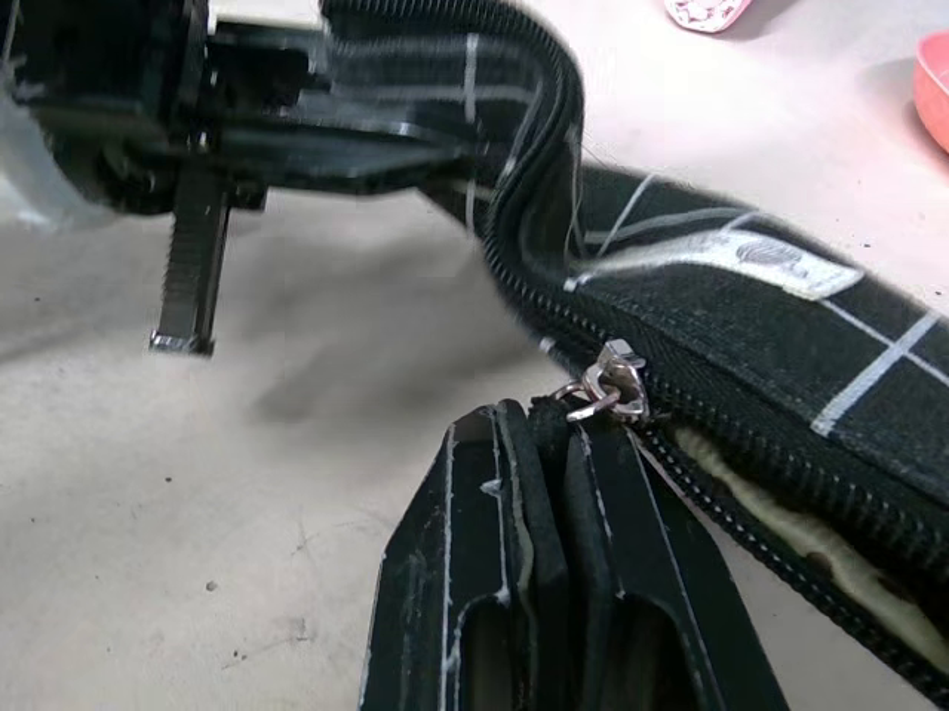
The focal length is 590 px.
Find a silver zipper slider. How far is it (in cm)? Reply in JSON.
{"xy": [611, 384], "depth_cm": 8.5}
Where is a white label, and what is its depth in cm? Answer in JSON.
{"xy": [752, 255], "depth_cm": 10.6}
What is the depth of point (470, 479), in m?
0.071
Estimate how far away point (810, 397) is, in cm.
7.6
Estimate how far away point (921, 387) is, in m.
0.082
